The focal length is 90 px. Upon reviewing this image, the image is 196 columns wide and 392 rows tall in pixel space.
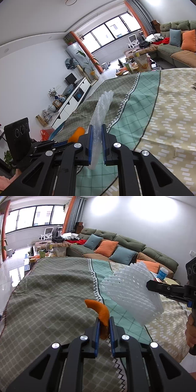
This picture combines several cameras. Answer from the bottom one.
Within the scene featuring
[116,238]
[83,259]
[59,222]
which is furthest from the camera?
[59,222]

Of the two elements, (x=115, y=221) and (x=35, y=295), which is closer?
(x=35, y=295)

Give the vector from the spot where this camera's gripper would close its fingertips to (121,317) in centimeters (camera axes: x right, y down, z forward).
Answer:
(3.8, 1.0, 5.1)

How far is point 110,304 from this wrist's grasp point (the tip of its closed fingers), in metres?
0.076

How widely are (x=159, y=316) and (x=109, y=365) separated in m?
0.187

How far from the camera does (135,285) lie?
0.161 metres

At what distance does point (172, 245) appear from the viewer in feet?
3.499

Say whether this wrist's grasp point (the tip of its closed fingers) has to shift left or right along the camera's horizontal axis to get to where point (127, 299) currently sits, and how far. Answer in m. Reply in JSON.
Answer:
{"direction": "right", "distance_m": 0.043}

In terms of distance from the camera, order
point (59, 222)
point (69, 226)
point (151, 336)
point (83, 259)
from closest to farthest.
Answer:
point (151, 336) < point (83, 259) < point (69, 226) < point (59, 222)

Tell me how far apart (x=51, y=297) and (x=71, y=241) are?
244.9cm

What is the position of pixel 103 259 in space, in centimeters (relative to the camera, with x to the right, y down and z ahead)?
(8.2, -56.3, 146.1)

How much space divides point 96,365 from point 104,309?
8.4cm

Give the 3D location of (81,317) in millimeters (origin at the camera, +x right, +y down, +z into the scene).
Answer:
(-29, 41, 154)

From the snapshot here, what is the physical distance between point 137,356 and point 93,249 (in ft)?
6.891

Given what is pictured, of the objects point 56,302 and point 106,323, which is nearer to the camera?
point 106,323

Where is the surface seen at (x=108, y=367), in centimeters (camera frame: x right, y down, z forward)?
(1.4, 10.7, 10.3)

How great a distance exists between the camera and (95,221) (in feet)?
7.229

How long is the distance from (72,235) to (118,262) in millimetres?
1804

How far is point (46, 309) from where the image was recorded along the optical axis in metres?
0.147

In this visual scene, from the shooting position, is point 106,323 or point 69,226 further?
point 69,226

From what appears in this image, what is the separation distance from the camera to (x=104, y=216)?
1942 millimetres

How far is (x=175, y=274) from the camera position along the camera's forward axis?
3.897 ft

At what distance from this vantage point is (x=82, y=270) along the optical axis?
28.3cm

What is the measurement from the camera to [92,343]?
7.5 cm

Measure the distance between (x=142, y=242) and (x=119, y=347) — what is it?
1980mm

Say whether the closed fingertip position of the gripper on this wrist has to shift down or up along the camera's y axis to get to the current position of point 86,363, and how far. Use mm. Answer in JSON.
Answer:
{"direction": "down", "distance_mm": 61}

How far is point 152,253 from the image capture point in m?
1.264
